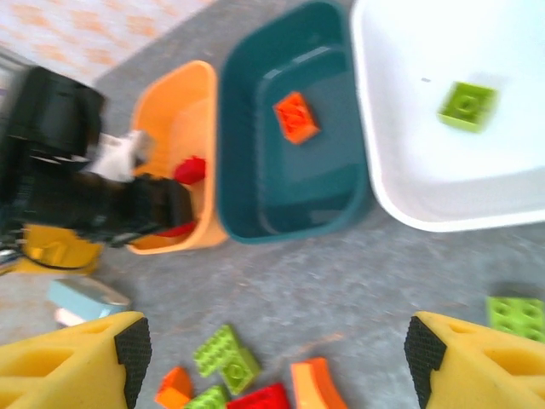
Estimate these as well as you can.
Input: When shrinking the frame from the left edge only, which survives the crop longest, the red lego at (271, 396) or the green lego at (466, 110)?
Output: The green lego
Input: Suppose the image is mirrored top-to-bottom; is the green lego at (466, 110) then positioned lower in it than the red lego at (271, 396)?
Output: Yes
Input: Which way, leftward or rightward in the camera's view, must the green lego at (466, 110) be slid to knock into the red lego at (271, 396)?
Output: Leftward
